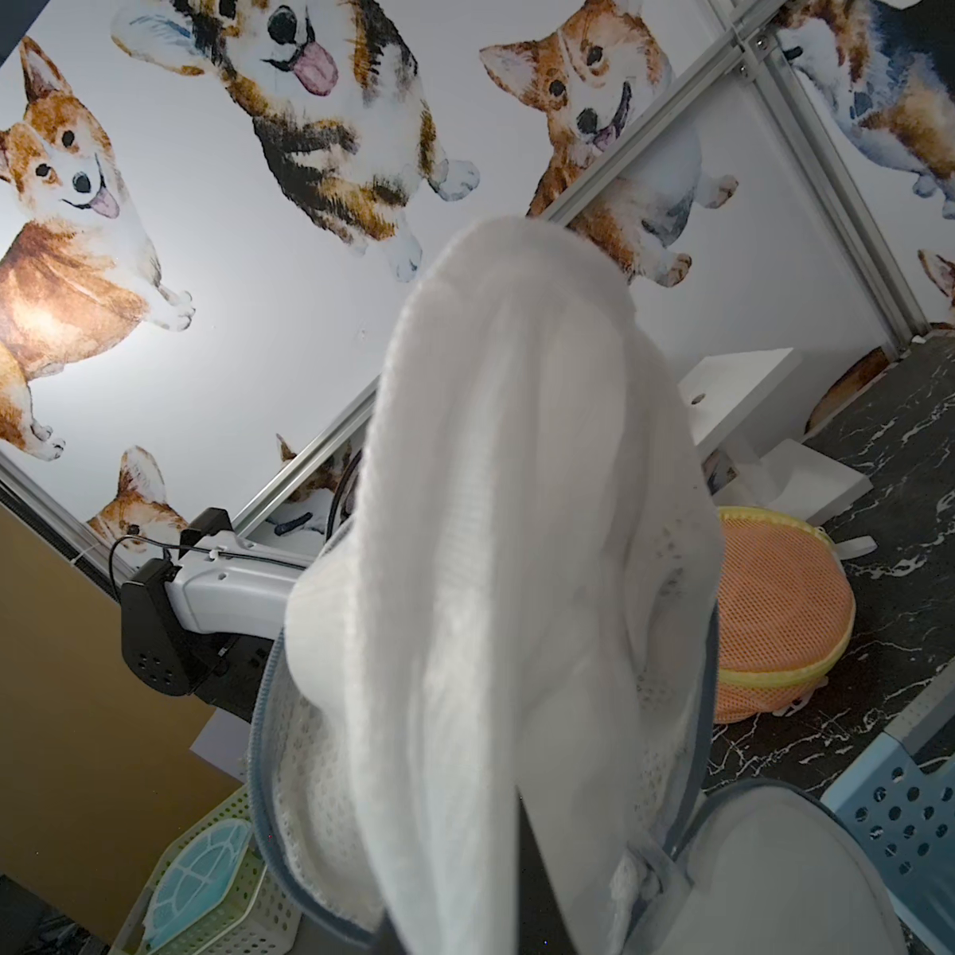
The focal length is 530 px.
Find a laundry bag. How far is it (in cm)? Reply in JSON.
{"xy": [785, 591], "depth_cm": 45.5}
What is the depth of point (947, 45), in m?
0.473
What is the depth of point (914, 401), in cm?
61.1
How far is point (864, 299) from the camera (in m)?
0.720
